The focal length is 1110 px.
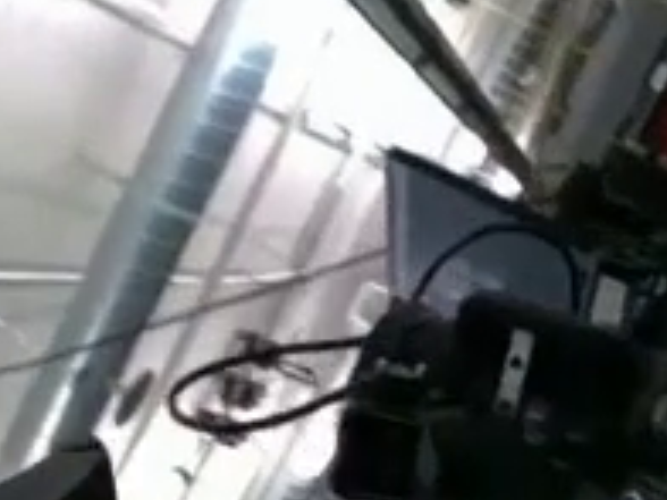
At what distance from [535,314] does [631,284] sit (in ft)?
1.045

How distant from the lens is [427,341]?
1.726 feet

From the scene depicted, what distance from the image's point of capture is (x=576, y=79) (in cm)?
518.4

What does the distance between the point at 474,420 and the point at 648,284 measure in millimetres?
356

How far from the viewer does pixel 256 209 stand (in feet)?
16.280

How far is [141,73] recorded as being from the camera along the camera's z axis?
4.106 meters

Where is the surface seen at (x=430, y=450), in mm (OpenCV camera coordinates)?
(41, 85, 461)

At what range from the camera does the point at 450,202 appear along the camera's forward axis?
1308 millimetres

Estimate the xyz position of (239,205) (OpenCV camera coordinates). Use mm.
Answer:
(-404, -187, 4863)

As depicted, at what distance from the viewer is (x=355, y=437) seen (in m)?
0.503

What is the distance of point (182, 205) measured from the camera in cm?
408.4

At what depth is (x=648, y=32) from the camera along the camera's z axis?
5.154 meters

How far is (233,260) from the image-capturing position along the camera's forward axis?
16.244 ft

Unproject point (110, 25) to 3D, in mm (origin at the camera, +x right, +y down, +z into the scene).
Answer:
(-754, -759, 3818)

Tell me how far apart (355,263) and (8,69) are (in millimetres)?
2231
